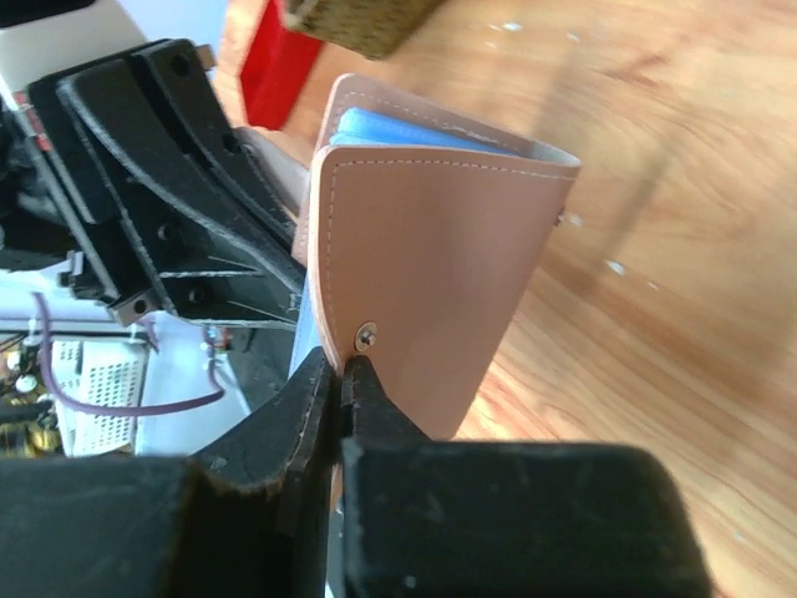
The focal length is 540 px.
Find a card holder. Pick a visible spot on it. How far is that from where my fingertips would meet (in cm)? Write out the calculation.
Where the fingertips would meet: pixel (340, 360), depth ≈ 14.9 cm
Card holder: pixel (427, 218), depth ≈ 13.0 cm
Forward = object depth - fingertip depth = 13.0 - 14.9 = -1.9 cm
Right of the fingertips ≈ 2.2 cm
Down from the fingertips ≈ -3.7 cm
Total distance = √(forward² + right² + down²) = √((-1.9)² + 2.2² + (-3.7)²) = 4.7 cm
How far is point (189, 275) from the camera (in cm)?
20.9
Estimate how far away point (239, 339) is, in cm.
50.7
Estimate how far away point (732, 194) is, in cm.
16.0
